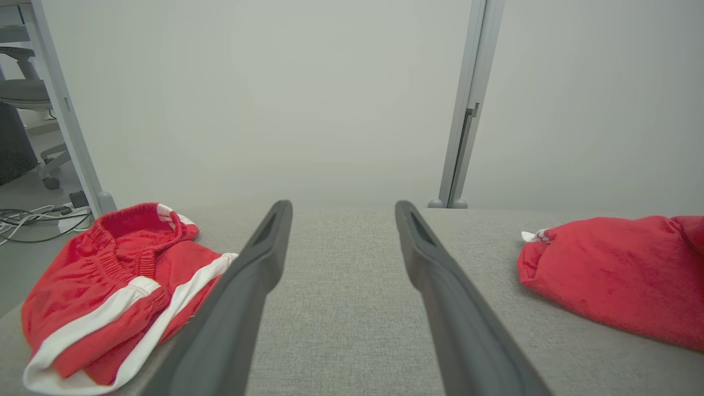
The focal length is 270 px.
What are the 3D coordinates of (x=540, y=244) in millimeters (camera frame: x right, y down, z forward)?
(208, 57, 290)

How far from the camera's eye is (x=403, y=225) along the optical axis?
0.311ft

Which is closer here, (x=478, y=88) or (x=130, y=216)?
(x=130, y=216)

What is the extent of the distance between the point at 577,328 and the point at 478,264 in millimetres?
102

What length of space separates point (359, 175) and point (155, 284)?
548mm

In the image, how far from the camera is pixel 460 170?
0.715m

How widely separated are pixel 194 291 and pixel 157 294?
0.031 meters

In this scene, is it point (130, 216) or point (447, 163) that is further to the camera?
point (447, 163)

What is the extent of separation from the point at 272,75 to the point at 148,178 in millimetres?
465

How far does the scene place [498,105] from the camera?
63.8 cm

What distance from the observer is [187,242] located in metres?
0.297

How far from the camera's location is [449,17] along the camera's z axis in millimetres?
562

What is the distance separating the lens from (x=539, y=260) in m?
0.264

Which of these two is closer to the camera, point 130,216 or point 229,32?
point 130,216

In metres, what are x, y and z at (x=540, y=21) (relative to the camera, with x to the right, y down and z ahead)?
(0.411, -0.370, 0.558)

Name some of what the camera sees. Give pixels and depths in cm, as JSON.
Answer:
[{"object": "garment", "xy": [616, 275], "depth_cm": 23.5}]

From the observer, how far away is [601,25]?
1.814ft

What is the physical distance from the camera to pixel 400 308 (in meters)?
0.251
